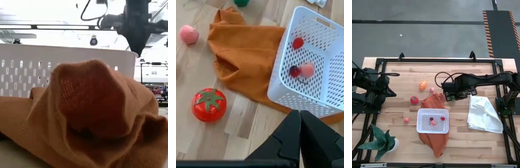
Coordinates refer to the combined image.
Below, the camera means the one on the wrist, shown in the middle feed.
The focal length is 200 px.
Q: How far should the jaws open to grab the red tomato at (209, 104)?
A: 0.050 m
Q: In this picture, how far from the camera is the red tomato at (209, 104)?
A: 0.307 m
